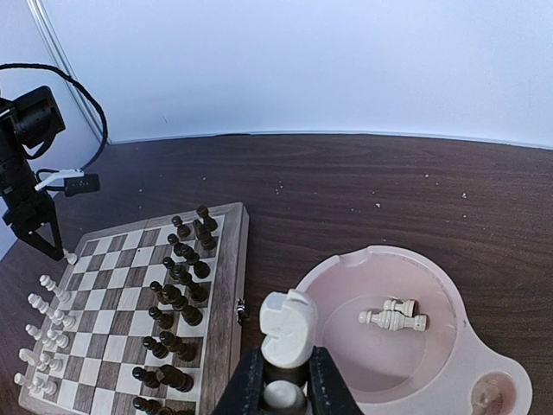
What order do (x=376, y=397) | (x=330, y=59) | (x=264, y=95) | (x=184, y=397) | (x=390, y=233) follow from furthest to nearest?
(x=264, y=95) → (x=330, y=59) → (x=390, y=233) → (x=184, y=397) → (x=376, y=397)

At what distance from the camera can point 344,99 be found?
463 millimetres

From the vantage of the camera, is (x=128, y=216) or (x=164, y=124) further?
(x=164, y=124)

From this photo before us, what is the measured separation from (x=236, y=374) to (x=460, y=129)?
1.602 feet

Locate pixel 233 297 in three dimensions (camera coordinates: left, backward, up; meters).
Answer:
(0.044, -0.266, -0.088)

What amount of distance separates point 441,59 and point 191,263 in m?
0.430

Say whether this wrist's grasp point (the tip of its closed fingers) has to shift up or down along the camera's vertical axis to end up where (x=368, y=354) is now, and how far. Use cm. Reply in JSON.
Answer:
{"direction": "down", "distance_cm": 7.0}

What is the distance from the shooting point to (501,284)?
0.728 ft

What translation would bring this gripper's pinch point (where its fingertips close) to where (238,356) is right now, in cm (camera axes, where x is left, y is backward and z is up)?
(3.8, -14.2, -7.9)

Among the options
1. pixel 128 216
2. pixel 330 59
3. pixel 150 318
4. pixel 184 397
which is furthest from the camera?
pixel 128 216

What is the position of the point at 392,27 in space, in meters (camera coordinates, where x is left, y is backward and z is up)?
(-0.162, -0.349, 0.257)

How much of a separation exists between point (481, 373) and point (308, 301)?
0.160 m

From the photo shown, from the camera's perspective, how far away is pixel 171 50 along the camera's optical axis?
20.10 inches

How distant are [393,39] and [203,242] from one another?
382 millimetres

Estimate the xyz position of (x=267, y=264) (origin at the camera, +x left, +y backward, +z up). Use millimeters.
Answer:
(14, -316, -64)

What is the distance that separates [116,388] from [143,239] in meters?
0.196

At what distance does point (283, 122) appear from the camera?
0.539m

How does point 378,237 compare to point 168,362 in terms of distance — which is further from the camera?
point 378,237

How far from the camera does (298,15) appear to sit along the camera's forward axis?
1.281ft

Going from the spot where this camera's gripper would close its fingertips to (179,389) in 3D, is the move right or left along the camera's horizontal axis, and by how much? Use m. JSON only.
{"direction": "left", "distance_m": 0.084}

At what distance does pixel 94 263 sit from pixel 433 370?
41.0 cm

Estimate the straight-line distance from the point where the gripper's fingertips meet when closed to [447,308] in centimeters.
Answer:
15.7

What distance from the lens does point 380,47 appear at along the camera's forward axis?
1.246 ft

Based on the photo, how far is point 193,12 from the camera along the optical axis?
0.439 metres

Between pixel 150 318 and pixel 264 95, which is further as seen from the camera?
pixel 264 95

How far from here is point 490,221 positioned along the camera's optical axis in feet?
0.901

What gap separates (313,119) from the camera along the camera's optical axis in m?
0.512
